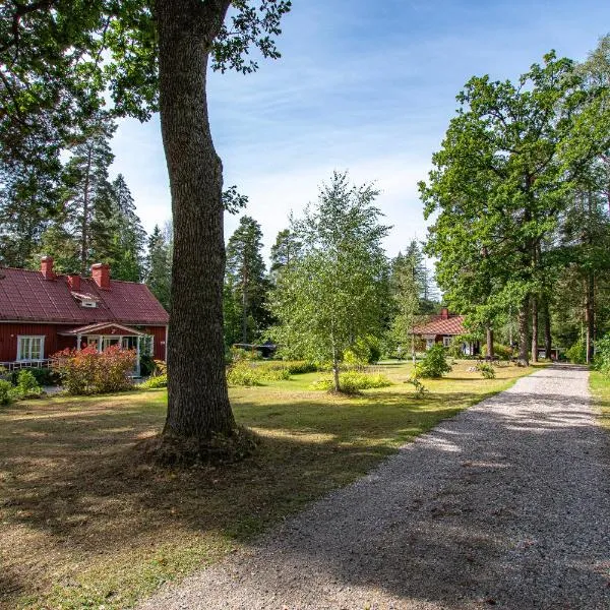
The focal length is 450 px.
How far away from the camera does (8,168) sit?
32.8ft

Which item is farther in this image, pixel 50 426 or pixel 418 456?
pixel 50 426

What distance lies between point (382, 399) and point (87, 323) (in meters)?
19.0

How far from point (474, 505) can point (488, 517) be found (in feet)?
0.98

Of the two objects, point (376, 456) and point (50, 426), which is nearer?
point (376, 456)

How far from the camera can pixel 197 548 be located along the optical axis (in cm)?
365

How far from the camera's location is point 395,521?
420 centimetres

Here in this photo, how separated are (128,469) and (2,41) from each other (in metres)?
8.60

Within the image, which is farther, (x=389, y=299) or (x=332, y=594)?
(x=389, y=299)

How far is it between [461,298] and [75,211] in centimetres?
3190

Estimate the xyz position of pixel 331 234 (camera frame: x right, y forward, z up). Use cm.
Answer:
(84, 1404, 221)

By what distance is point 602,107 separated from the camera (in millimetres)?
24594

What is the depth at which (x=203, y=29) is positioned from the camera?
626cm

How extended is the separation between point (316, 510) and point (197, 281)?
3305 millimetres

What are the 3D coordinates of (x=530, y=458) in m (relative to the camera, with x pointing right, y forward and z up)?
(3.21, 6.40, -2.18)

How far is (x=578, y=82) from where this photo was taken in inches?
939

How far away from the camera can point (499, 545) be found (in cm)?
371

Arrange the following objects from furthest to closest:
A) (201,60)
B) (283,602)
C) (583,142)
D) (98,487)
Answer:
(583,142) → (201,60) → (98,487) → (283,602)

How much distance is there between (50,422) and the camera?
9945 mm

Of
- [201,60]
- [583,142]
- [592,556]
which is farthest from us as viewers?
[583,142]

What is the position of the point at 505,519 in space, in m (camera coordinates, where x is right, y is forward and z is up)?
(1.90, 4.25, -2.03)

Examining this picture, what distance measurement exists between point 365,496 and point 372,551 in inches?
50.7

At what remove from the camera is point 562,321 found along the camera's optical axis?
4012 cm
